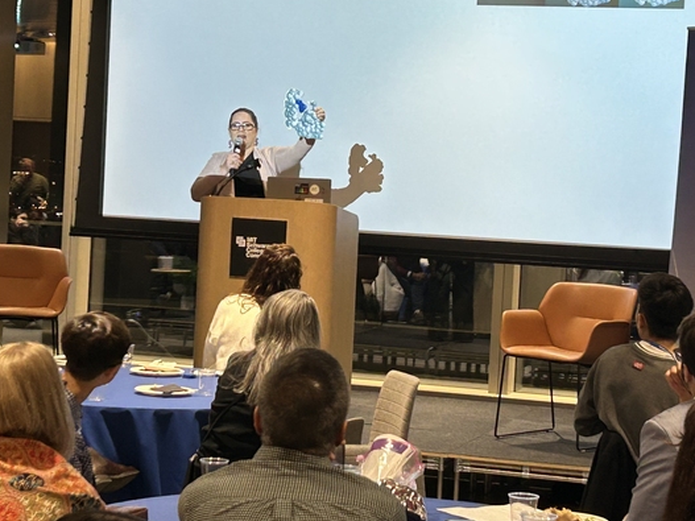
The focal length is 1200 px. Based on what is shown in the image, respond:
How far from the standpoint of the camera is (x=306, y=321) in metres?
4.18

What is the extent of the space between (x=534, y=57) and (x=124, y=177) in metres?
3.07

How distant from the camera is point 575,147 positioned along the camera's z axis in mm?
8126

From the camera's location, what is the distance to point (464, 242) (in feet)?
27.1

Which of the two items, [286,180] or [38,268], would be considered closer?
[286,180]

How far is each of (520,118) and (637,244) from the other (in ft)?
3.82

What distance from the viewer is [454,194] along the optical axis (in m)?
8.30

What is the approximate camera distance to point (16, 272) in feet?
28.4

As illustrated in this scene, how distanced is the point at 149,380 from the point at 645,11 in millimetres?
4337

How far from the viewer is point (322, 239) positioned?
22.6 ft

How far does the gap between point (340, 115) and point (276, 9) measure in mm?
886

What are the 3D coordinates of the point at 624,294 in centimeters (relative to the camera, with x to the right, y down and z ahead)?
(174, 22, 760)

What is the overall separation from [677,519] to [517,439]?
17.6 feet

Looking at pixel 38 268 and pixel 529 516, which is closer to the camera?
pixel 529 516

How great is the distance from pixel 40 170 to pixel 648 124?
522 cm

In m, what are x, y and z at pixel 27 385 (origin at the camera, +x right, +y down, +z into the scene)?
(-0.68, 0.26, 2.53)

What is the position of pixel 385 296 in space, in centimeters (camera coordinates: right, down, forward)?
(30, 28, 941)

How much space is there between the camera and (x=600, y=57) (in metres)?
8.07

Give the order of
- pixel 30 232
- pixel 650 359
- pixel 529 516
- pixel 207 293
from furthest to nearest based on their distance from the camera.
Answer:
1. pixel 30 232
2. pixel 207 293
3. pixel 650 359
4. pixel 529 516

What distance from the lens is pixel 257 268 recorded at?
553cm

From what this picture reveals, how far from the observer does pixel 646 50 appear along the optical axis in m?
7.98

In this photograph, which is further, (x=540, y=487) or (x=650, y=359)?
(x=540, y=487)

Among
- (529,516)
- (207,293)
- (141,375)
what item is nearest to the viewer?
(529,516)
